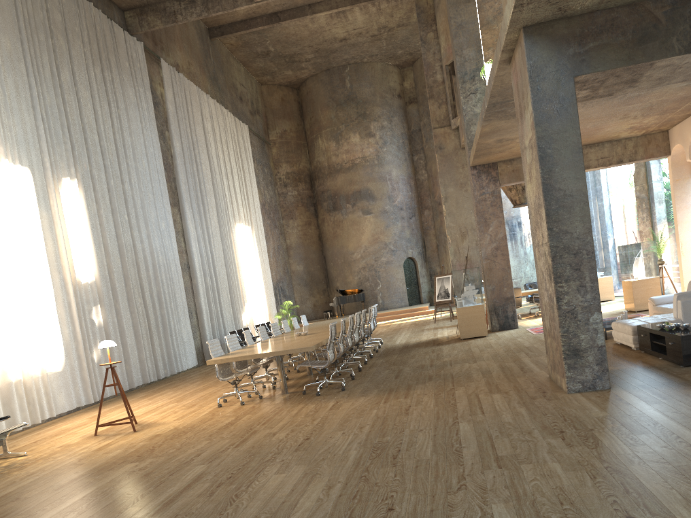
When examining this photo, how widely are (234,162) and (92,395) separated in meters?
12.9

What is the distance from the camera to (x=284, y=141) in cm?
2939

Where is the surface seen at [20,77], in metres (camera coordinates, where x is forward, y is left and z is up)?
(11.16, 5.77, 3.20)

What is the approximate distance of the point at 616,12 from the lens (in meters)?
6.38

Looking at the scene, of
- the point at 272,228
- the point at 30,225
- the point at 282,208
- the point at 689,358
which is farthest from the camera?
the point at 282,208

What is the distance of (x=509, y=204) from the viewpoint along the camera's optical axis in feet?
89.2

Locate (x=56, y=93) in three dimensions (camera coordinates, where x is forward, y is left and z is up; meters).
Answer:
(12.18, 5.64, 3.19)

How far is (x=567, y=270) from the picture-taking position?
6353 mm

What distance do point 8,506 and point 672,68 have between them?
7.89 m

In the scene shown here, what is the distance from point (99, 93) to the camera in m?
13.8

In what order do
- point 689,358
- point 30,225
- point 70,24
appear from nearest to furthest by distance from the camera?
point 689,358 < point 30,225 < point 70,24

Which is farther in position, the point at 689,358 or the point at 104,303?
the point at 104,303

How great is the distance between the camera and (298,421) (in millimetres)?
6926

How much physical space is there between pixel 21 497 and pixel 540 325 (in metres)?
11.2

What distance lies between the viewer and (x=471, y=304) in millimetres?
23920

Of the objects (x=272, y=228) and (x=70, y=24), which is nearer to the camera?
(x=70, y=24)

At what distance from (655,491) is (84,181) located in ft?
39.2

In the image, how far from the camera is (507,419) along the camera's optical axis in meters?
5.57

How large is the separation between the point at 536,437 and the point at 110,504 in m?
3.59

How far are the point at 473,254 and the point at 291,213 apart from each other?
36.0 ft

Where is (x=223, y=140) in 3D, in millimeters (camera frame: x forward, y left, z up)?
(21780, 4293, 4121)

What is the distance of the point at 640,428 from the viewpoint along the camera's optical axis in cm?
467

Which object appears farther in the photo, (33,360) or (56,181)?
(56,181)
